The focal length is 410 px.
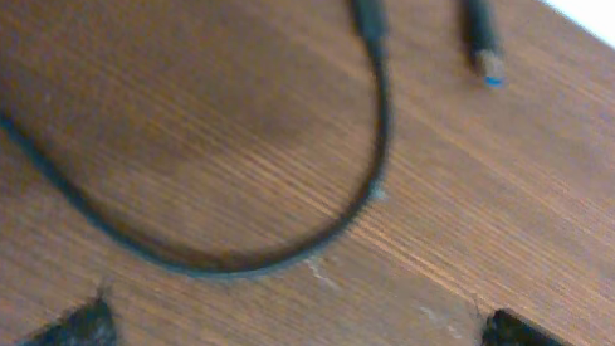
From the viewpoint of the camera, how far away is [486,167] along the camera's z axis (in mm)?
179

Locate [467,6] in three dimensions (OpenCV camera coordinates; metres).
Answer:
(0.075, -0.078, 0.192)

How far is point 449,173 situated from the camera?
0.17m

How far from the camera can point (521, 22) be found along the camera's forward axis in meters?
0.20

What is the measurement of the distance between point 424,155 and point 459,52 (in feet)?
0.17

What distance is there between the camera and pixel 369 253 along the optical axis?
0.529 feet

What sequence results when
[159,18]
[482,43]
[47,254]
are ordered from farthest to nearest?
[482,43] > [159,18] > [47,254]

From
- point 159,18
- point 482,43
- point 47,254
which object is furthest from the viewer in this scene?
point 482,43

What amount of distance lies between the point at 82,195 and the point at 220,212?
0.160ft

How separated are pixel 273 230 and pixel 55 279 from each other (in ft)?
0.25

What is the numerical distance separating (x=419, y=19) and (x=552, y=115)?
0.08 m

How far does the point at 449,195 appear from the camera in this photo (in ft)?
0.57

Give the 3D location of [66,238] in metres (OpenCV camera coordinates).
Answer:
(-0.084, 0.023, 0.141)

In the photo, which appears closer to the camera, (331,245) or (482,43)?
(331,245)

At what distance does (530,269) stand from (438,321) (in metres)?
0.05

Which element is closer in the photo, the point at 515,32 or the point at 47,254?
the point at 47,254

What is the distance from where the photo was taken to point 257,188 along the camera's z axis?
0.516ft

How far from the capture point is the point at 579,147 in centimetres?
19.0

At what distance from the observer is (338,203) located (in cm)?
16.3

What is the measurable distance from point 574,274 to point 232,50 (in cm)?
17.6

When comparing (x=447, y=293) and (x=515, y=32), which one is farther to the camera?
(x=515, y=32)

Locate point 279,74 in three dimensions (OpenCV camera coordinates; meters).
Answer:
(-0.011, -0.040, 0.167)

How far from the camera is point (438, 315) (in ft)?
0.53
